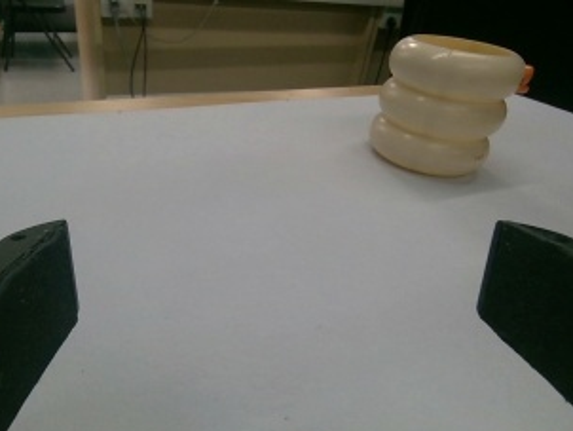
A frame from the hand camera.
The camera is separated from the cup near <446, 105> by 321 millimeters.
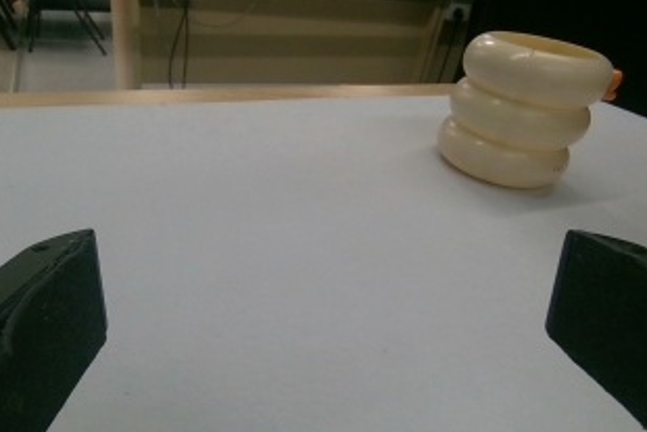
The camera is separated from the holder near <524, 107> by 321 millimeters.
